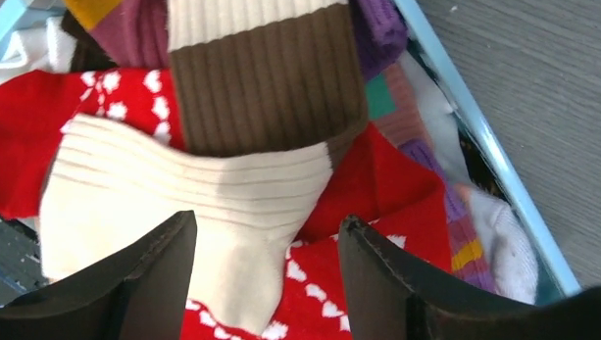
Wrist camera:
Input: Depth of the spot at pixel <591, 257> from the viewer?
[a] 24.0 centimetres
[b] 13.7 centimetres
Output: a
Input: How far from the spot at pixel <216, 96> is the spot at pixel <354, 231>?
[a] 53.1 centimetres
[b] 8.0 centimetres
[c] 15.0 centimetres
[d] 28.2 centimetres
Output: b
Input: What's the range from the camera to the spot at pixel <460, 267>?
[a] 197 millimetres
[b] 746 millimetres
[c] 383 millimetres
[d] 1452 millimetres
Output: a
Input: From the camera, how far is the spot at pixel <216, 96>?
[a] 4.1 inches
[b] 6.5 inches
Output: b
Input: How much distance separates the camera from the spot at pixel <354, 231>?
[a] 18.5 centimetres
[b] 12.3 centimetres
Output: b
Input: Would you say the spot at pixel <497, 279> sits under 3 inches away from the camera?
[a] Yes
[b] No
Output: b
